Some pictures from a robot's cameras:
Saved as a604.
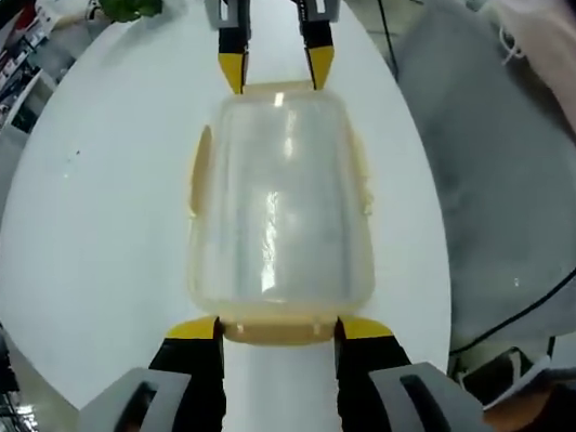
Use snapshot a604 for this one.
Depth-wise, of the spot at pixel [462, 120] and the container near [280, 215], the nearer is the container near [280, 215].
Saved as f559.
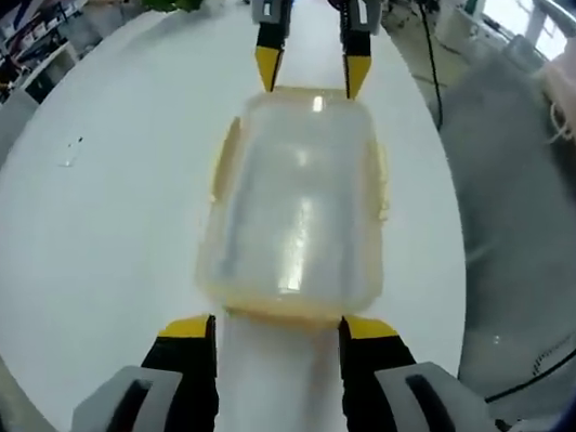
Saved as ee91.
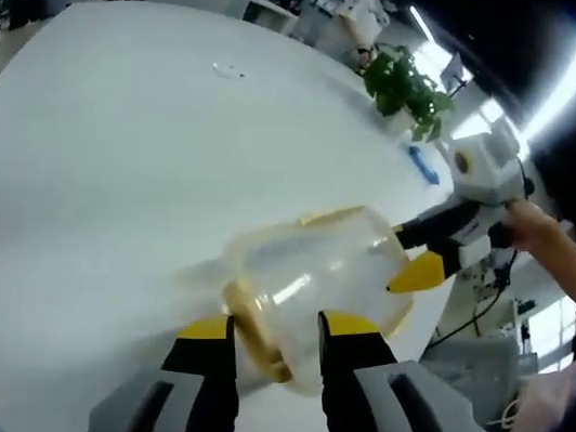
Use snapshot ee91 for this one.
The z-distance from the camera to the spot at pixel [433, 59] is 361.5 centimetres.
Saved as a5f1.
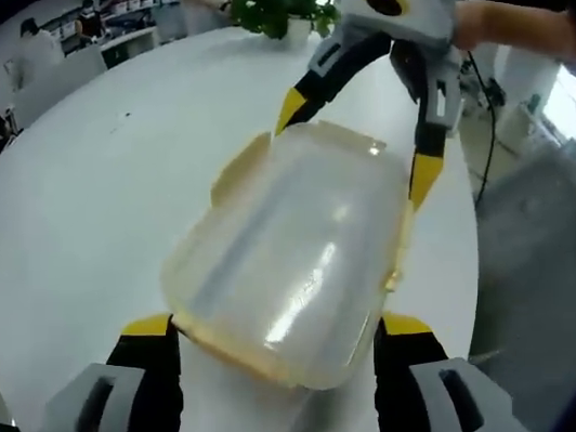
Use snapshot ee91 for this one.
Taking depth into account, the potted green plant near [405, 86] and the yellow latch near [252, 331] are 77.1 centimetres apart.
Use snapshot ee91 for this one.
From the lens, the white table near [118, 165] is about 17.3 centimetres away.
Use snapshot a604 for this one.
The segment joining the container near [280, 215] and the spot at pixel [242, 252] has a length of 4.7 centimetres.
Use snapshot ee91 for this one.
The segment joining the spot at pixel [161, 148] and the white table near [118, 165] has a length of 5.1 centimetres.
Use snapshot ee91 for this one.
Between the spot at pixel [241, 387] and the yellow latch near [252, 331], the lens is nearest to the yellow latch near [252, 331].
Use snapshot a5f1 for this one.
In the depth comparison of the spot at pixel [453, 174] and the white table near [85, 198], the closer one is the white table near [85, 198].
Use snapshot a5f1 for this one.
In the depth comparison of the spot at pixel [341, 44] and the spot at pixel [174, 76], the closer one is the spot at pixel [341, 44].
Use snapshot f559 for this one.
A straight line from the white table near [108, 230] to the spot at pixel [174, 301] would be 12.2 centimetres long.
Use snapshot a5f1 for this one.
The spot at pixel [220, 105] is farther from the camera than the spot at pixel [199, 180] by 10.3 centimetres.
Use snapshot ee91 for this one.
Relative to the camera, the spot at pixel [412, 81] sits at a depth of 56.3 centimetres.
